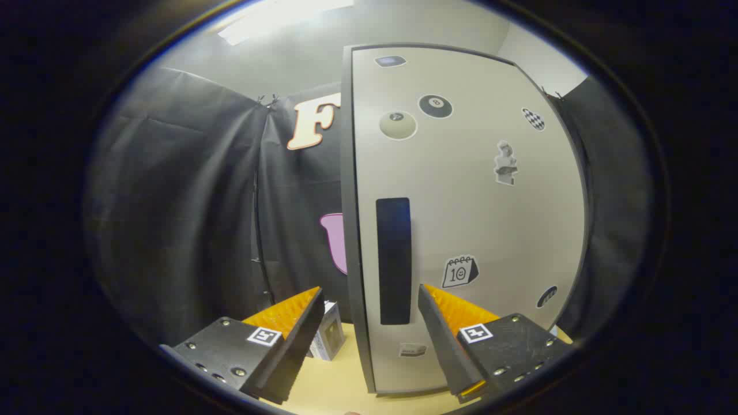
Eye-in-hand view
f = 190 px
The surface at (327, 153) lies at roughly 83cm from the camera.
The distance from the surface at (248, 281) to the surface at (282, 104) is 122cm.
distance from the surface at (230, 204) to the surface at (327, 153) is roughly 59cm
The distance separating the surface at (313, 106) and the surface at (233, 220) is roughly 81cm.
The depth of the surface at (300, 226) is 86cm.
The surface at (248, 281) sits 81cm from the camera.
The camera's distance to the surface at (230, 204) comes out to 77cm.
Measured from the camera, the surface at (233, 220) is 79cm away.
